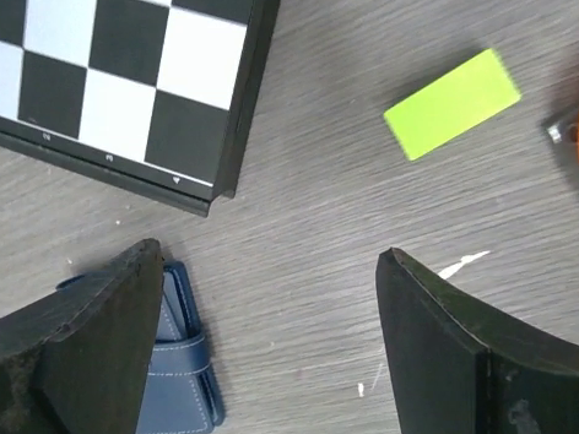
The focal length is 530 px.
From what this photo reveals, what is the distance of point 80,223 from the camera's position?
12.08 inches

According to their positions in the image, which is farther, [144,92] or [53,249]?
[53,249]

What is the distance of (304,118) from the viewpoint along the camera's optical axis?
10.11 inches

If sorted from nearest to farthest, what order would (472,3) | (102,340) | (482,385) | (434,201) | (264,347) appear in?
(482,385) < (102,340) < (472,3) < (434,201) < (264,347)

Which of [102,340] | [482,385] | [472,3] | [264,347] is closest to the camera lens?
[482,385]

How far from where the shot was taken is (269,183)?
271 millimetres

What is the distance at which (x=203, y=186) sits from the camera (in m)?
0.239

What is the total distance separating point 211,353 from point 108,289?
0.214 meters

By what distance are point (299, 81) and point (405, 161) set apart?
0.063m

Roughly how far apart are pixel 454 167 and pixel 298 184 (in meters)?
0.075

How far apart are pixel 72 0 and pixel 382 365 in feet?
0.767

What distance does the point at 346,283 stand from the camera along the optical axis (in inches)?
10.87

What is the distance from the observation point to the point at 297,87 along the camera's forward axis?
25.3 centimetres

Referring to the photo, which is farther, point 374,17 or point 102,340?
point 374,17

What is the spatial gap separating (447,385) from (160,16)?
19.1 cm

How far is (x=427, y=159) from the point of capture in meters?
0.248

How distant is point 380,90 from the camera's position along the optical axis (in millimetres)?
244

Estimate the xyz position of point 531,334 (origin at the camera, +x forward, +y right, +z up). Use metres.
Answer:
(0.087, 0.039, -0.019)

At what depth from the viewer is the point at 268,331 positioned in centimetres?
29.6

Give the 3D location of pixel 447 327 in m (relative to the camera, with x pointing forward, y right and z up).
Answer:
(0.091, 0.027, -0.019)

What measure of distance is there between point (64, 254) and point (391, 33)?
0.224 metres

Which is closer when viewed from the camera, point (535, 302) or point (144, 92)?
point (144, 92)

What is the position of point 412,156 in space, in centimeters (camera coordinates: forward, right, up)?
(22.5, 5.2, 2.6)
